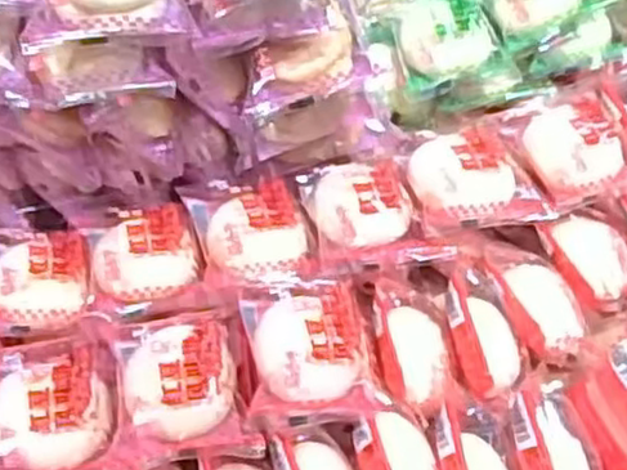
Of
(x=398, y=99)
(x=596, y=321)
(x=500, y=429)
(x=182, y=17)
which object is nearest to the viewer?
(x=182, y=17)

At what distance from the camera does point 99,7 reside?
416 millimetres

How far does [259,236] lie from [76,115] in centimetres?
11.4

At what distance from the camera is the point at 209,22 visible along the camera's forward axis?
1.477 feet

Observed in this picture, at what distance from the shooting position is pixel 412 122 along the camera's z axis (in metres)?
0.586

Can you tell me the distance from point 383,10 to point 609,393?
297mm

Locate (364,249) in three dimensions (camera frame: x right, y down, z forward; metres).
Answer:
(0.028, 0.008, 0.502)

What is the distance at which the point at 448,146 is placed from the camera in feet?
1.711

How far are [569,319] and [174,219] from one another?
22.7 centimetres

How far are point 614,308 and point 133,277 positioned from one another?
268mm

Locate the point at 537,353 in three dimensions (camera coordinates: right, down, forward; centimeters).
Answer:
(12.1, 6.4, 49.3)

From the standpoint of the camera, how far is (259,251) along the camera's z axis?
1.609 feet

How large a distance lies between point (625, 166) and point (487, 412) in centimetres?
18.4

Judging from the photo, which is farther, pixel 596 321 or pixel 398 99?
pixel 398 99

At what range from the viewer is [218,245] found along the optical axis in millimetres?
504

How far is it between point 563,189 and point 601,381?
0.110 m

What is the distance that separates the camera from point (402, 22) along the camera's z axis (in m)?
0.585

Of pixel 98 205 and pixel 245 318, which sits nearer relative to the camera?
pixel 245 318

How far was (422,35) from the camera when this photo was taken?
564mm

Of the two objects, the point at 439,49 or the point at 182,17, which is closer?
the point at 182,17

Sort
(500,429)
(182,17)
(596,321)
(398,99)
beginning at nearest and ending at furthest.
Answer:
(182,17), (500,429), (596,321), (398,99)

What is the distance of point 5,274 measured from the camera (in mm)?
490

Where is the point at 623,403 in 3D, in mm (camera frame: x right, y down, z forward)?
(160, 87, 469)
